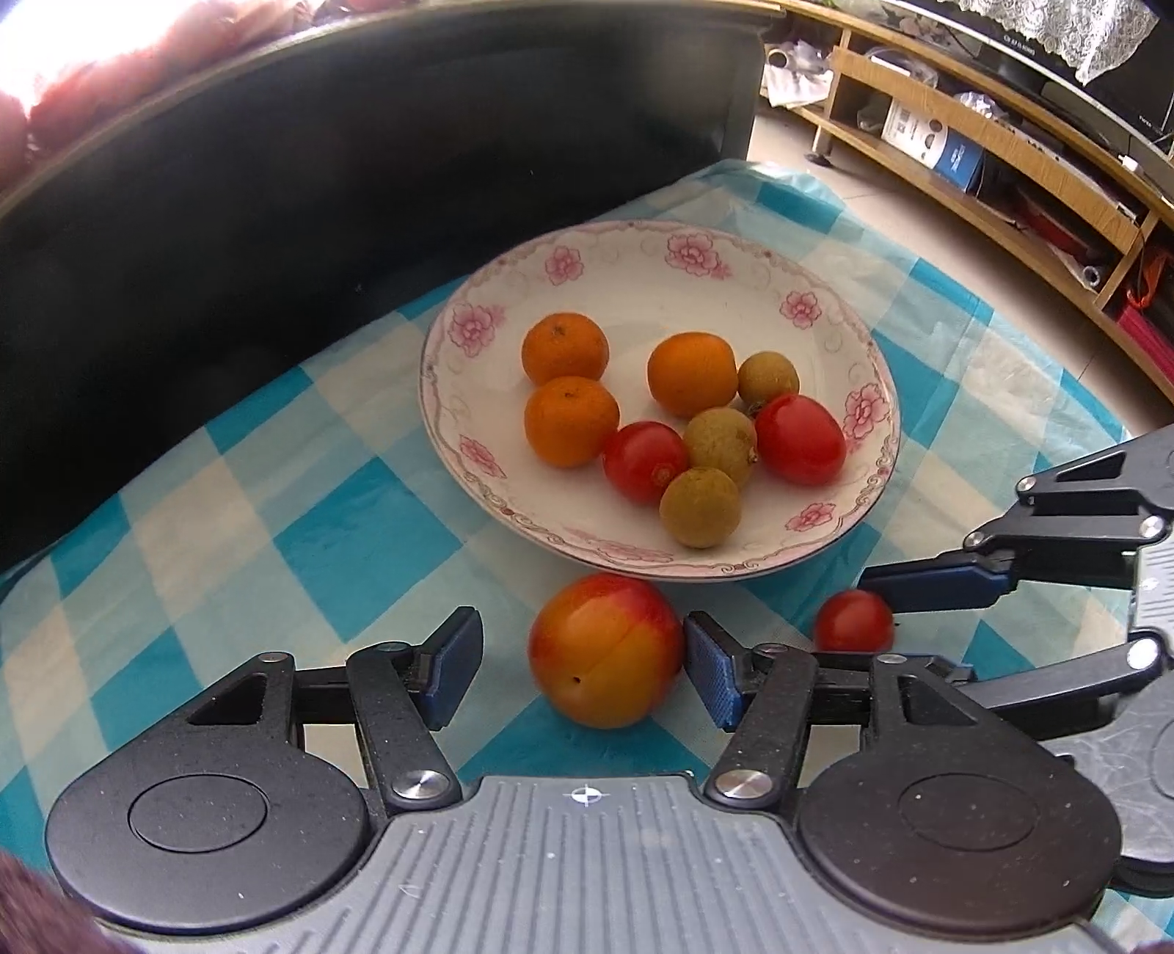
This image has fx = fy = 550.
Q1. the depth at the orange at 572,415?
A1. around 7.0 inches

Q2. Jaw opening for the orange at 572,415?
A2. around 1.2 inches

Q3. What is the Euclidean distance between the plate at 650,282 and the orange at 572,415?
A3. around 4.0 inches

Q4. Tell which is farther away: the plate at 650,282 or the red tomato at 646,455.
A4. the plate

